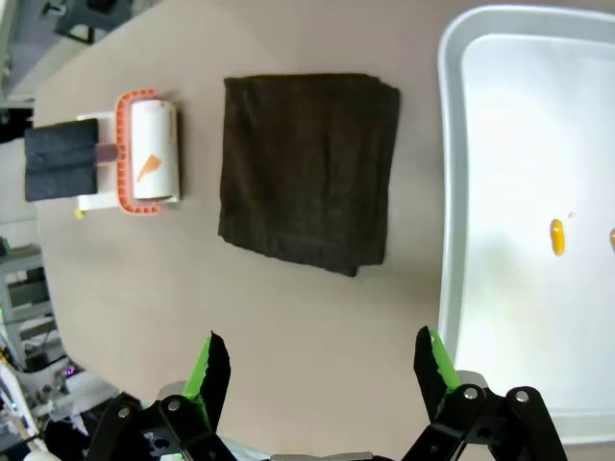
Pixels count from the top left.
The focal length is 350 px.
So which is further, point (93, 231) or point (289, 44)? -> Point (93, 231).
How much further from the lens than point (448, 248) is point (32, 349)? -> 1.276 m.
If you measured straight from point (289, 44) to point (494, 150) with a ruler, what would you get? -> 0.203 m.
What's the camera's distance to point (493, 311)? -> 0.252 m.
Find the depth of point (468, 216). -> 0.250 m.
